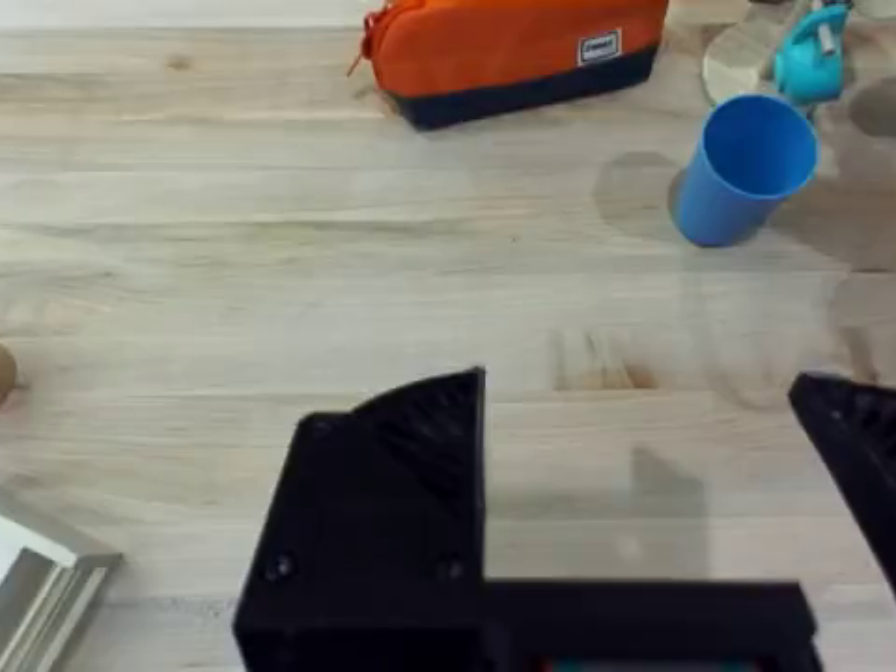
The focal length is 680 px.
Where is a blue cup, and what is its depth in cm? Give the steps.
Pixel: (745, 168)
Endpoints: (676, 227), (798, 109)
Span in the image = sqrt((798 - 676)^2 + (227 - 109)^2) = 170 px
Actual span: about 11.6 cm
Distance = focal length * actual span / span in the image = 680 * 11.6 / 170 = 46.4 cm
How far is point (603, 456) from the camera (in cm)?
48.7
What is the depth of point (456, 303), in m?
0.52
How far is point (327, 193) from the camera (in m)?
0.54
